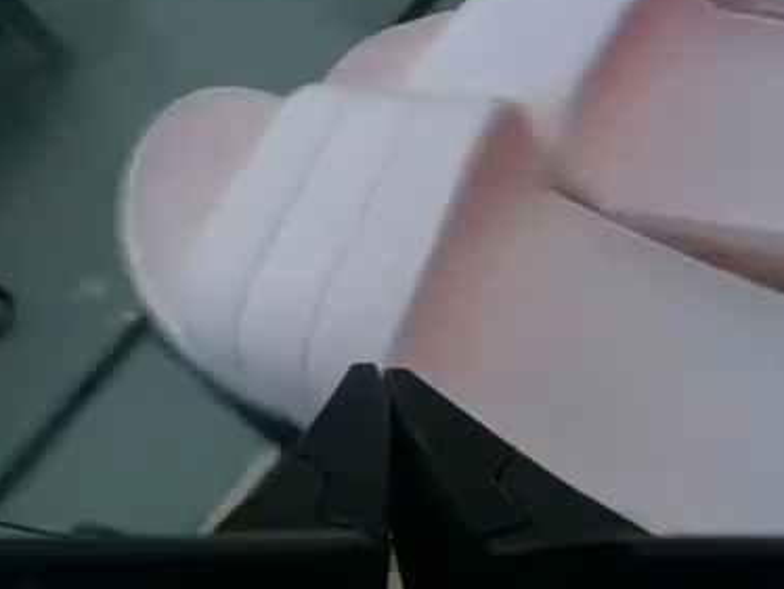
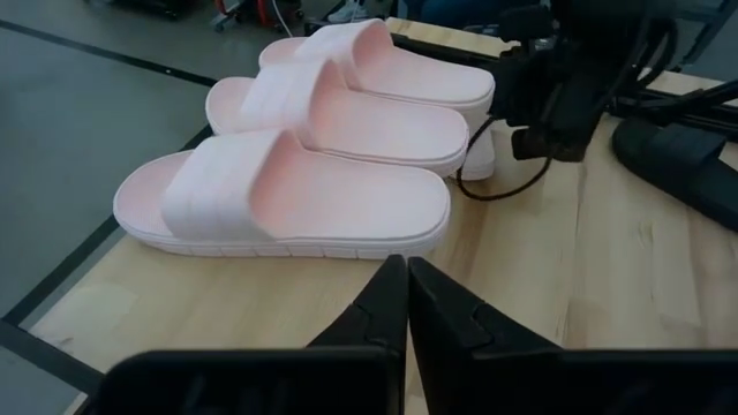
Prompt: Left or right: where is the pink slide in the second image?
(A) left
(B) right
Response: (A) left

